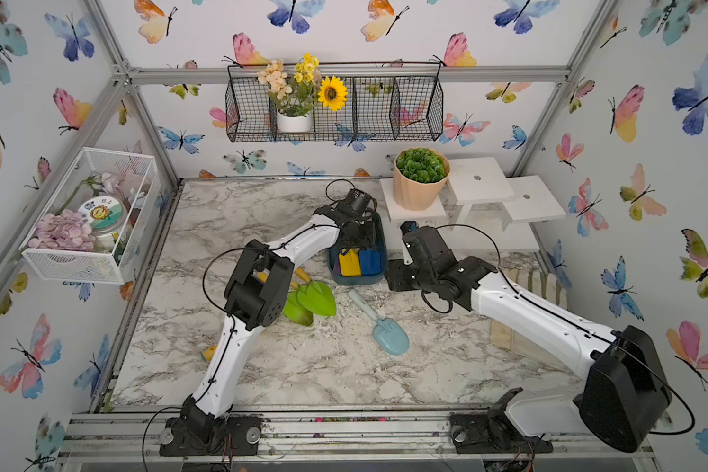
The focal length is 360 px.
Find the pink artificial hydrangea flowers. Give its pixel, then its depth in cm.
(67, 229), 60.9 cm
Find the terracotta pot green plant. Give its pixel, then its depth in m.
(421, 173), 0.852 m
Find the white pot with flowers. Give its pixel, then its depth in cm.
(300, 87), 87.4 cm
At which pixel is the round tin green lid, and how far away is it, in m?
(106, 216), 0.664 m
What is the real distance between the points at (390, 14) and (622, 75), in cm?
63.4
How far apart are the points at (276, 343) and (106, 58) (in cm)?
82.5
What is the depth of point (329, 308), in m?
0.93
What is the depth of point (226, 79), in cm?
93.2
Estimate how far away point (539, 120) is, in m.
1.07
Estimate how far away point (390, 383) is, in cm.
82.4
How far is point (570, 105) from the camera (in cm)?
98.7
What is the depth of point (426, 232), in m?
0.65
